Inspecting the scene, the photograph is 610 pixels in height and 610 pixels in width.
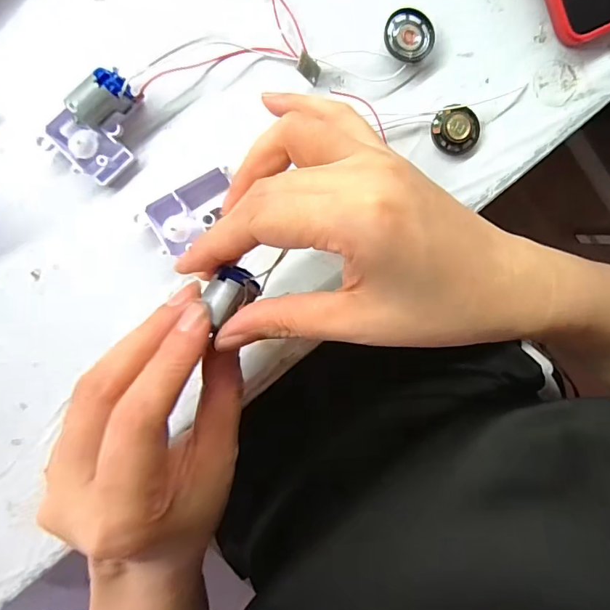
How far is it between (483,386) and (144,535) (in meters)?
0.266

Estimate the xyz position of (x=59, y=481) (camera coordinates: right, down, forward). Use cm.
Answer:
(-8.1, 6.0, 17.6)

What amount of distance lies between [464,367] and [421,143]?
0.638 ft

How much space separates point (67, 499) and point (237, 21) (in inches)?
8.74

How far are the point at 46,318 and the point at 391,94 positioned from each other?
0.216 m

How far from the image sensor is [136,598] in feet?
0.791

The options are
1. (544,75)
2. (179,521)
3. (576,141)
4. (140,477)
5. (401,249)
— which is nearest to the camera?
(401,249)

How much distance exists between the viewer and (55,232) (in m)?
0.252

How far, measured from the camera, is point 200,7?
22.7cm

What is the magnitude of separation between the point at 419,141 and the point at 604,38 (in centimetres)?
11.9

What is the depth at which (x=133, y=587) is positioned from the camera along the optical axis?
0.238 meters

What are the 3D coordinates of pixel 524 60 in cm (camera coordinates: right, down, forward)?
(12.2, -13.5, 21.7)

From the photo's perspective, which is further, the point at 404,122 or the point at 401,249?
the point at 404,122

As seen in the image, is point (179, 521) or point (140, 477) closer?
point (140, 477)

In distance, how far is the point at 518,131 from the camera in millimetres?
222

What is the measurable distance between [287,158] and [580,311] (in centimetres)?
14.5

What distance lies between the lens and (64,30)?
23.5 cm

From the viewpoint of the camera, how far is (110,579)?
0.771 feet

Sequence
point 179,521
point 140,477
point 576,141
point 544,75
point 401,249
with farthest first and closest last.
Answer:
1. point 576,141
2. point 544,75
3. point 179,521
4. point 140,477
5. point 401,249

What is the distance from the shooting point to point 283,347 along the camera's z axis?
0.251 meters

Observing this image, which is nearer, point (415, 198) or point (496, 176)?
point (415, 198)

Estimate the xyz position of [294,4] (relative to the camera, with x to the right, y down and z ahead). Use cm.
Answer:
(-0.2, -15.5, 22.2)

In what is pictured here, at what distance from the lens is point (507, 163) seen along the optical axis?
0.739 feet
